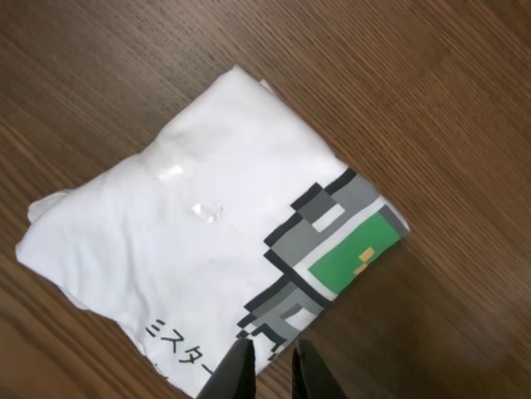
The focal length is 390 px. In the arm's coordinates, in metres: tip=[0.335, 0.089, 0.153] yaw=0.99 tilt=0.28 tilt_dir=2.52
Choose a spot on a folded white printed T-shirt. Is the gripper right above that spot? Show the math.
Folded white printed T-shirt: at (192, 230)
Spot straight below the gripper: (273, 239)
Gap right in the image ≈ -0.046 m
Gap up in the image ≈ 0.004 m
Image right, in the arm's axes = (cos(yaw), sin(yaw)) = (cos(0.99), sin(0.99)) = (0.549, 0.836)
Image up, in the arm's axes = (-sin(yaw), cos(yaw)) = (-0.836, 0.549)
Move = gap right × image right + gap up × image up = -0.046 × (0.549, 0.836) + 0.004 × (-0.836, 0.549) = (-0.029, -0.036) m
New position = tip + move = (0.335, 0.089) + (-0.029, -0.036) = (0.306, 0.053) m
Length of the move = √((-0.029)² + (-0.036)²) = 0.046 m
Lined up (within 0.02 m)? 0.046 ≥ 0.02, so no
